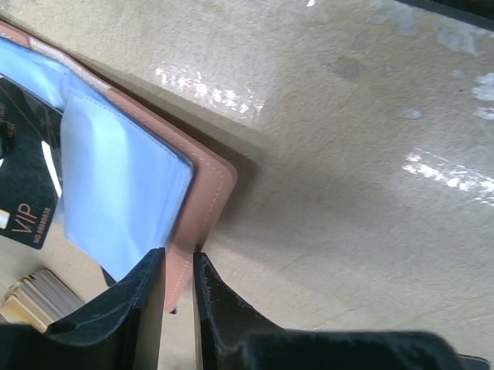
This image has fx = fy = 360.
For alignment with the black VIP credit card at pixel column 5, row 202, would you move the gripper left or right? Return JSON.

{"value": "left"}

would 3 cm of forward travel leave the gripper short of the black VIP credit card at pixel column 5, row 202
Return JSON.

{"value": true}

